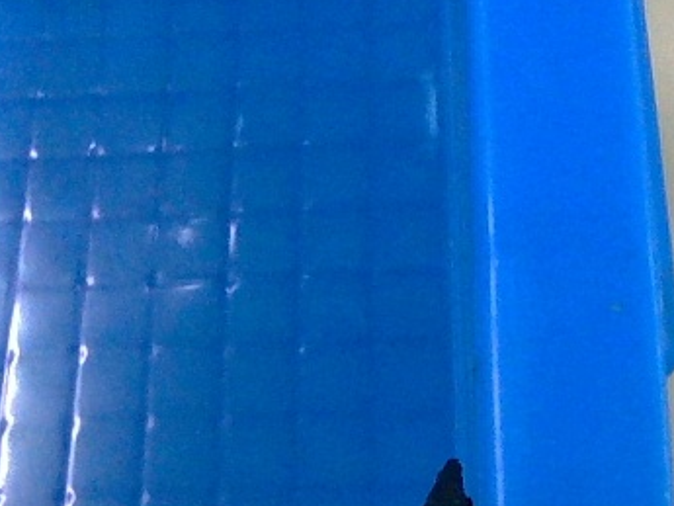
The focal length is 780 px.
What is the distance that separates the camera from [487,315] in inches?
2.58

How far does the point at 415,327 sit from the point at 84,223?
10.7 cm

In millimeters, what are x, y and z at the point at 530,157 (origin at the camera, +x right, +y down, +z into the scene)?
(17, -8, 68)

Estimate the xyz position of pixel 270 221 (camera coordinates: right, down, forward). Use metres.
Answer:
(-0.019, -0.009, 0.245)

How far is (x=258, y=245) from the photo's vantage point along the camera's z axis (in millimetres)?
243

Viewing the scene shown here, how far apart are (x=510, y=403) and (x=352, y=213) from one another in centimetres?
18.0

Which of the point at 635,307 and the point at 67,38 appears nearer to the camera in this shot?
the point at 635,307

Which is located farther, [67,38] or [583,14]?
[67,38]

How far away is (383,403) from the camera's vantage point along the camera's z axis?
8.73 inches

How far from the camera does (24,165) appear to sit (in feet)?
0.87

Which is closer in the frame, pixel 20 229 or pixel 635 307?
pixel 635 307

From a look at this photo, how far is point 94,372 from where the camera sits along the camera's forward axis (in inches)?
9.41

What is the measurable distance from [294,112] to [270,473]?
11.2 cm

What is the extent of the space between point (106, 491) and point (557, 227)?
194 mm

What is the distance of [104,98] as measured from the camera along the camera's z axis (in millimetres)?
268

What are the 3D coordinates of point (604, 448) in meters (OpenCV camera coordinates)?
(0.022, 0.016, 0.061)

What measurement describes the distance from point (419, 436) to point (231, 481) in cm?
5.4

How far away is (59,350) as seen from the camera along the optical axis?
0.24m

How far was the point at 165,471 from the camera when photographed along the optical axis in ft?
0.74

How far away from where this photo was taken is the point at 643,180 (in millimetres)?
66
